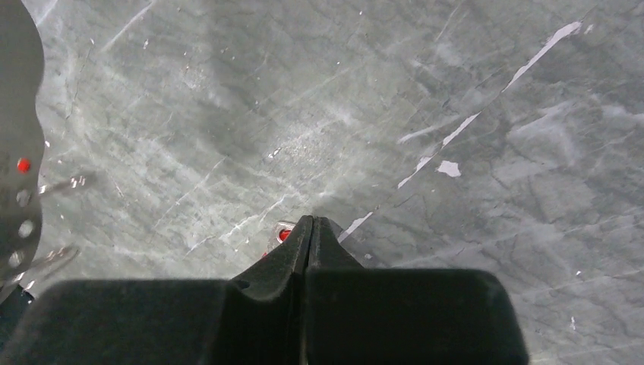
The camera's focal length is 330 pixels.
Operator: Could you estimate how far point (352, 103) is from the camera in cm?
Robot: About 13.3cm.
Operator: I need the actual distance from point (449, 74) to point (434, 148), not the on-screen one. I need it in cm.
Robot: About 2.8cm.
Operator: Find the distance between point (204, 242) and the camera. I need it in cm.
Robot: About 17.4cm.
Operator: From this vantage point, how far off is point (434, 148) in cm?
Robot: About 13.1cm.
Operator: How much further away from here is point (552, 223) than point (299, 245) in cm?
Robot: About 2.5cm.
